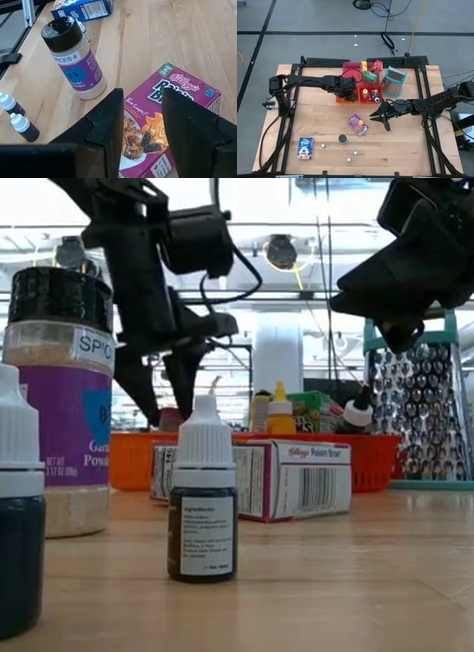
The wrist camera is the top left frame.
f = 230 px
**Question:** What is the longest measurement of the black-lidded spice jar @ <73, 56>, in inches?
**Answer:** 4.7 in

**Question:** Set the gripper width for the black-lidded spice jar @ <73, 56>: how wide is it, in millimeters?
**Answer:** 43 mm

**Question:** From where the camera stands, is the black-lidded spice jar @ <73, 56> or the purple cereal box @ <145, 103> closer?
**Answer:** the purple cereal box

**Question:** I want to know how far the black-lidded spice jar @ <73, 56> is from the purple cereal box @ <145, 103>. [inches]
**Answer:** 4.0 in

